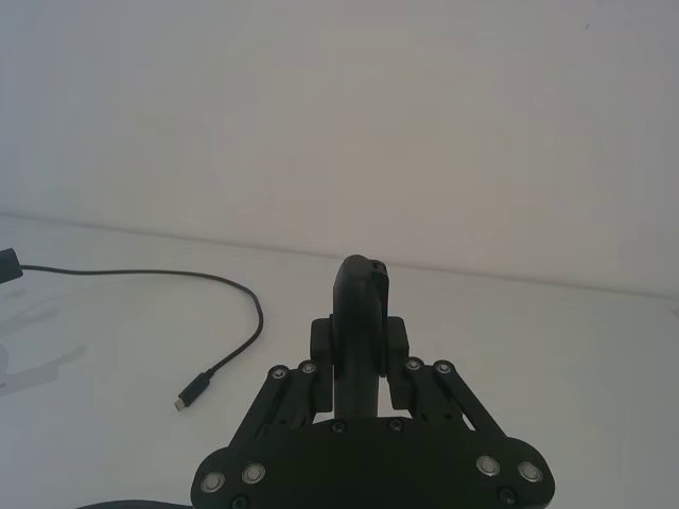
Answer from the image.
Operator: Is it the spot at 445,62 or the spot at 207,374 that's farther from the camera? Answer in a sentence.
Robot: Comparing the spot at 445,62 with the spot at 207,374, the object at greater depth is the spot at 445,62.
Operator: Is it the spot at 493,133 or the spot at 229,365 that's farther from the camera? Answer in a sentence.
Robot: Comparing the spot at 493,133 with the spot at 229,365, the object at greater depth is the spot at 493,133.
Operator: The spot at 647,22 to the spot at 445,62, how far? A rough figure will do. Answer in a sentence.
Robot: The real-world distance between the spot at 647,22 and the spot at 445,62 is approximately 20 centimeters.
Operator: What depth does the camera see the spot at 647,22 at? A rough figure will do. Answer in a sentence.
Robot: The spot at 647,22 lies at roughly 41 centimeters from the camera.
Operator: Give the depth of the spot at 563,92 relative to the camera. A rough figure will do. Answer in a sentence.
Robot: The range from the camera to the spot at 563,92 is 46 centimeters.
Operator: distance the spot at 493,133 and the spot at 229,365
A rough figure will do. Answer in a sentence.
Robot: The straight-line distance between the spot at 493,133 and the spot at 229,365 is 39 centimeters.
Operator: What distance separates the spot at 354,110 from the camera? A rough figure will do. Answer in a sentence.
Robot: The picture puts the spot at 354,110 at a depth of 51 centimeters.
